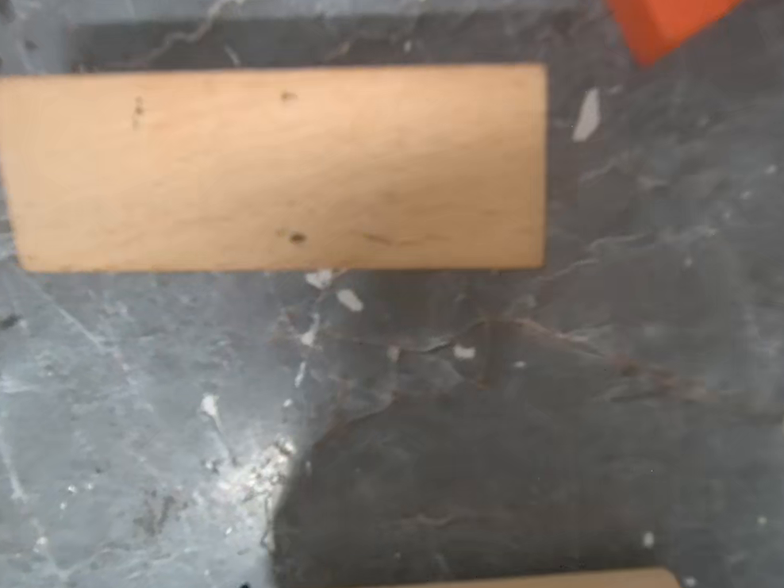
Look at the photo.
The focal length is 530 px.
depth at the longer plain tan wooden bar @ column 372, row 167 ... 0.071 m
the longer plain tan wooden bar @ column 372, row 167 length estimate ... 0.074 m
